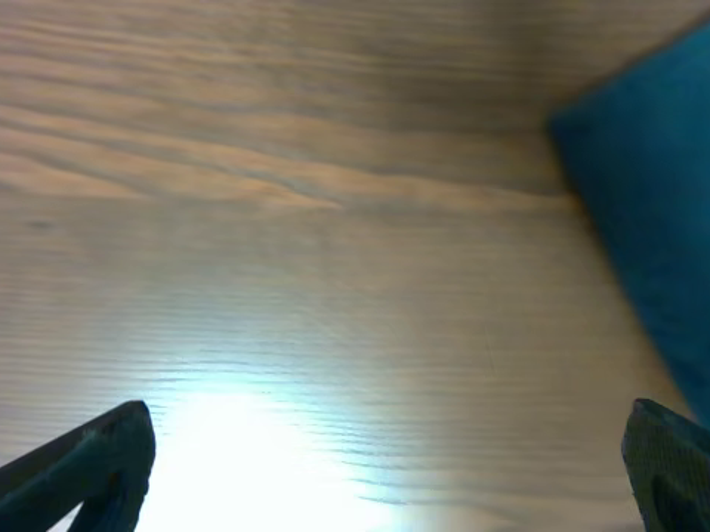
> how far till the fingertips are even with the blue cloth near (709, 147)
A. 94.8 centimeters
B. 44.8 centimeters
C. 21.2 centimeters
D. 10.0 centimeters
C.
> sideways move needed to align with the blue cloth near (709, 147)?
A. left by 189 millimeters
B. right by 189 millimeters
B.
